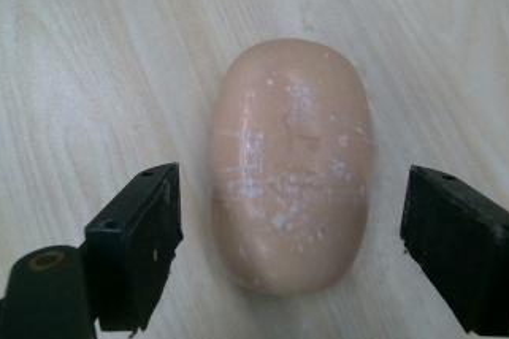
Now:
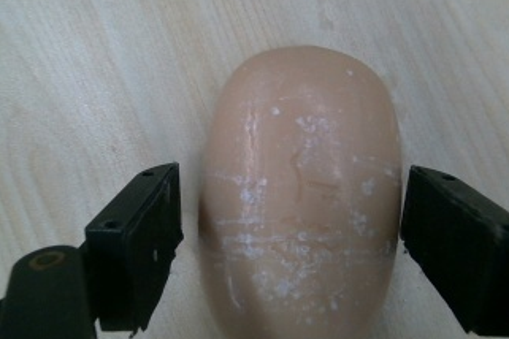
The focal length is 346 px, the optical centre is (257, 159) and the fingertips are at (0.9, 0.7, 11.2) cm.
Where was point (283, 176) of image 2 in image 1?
[277, 131]
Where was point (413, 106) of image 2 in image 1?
[379, 91]
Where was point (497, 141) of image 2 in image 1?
[450, 119]
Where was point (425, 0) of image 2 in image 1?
[385, 10]
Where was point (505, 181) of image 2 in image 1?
[458, 151]
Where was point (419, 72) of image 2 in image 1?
[383, 64]
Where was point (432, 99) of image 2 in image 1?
[394, 84]
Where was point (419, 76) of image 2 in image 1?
[383, 67]
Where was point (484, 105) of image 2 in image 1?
[437, 90]
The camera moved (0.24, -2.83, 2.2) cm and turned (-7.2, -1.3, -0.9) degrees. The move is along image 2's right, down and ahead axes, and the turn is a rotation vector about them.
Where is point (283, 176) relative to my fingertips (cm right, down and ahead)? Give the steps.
Match in image 1: (277, 131)
Lens distortion: small
With the camera's turn undone = (277, 131) rotated by (7.2, 1.3, 0.9) degrees = (286, 87)
Parallax in y = 87 - 176 = -89 px
Pixels from centre = 87 - 159 = -72 px
Depth = (focal length * move down - pixels from centre * move ahead) / parallax = (346 * (-2.83) - (-72) * 2.2) / (-89) = (-979.18 - (-158.4)) / (-89) = -820.78 / (-89) = 9.2 cm
Right of the camera = (x - centre x) * depth / focal length = (283 - 257) * 9.2 / 346 = 0.7 cm
Down from the camera = (y - centre y) * depth / focal length = (176 - 159) * 9.2 / 346 = 0.5 cm
Offset = (right, down, depth) - fingertips = (0.7, 0.5, 9.2) - (0.9, 0.7, 11.2) = (-0.2, -0.2, -2.0) cm
Between the fingers? yes
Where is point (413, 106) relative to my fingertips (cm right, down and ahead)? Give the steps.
Match in image 1: (379, 91)
Lens distortion: small
With the camera's turn undone = (379, 91) rotated by (7.2, 1.3, 0.9) degrees = (394, 46)
Parallax in y = 46 - 106 = -60 px
Pixels from centre = 46 - 159 = -113 px
Depth = (focal length * move down - pixels from centre * move ahead) / parallax = (346 * (-2.83) - (-113) * 2.2) / (-60) = (-979.18 - (-248.6)) / (-60) = -730.58 / (-60) = 12.2 cm
Right of the camera = (x - centre x) * depth / focal length = (413 - 257) * 12.2 / 346 = 5.5 cm
Down from the camera = (y - centre y) * depth / focal length = (106 - 159) * 12.2 / 346 = -1.9 cm
Offset = (right, down, depth) - fingertips = (5.5, -1.9, 12.2) - (0.9, 0.7, 11.2) = (4.6, -2.6, 1.0) cm
Between the fingers? no
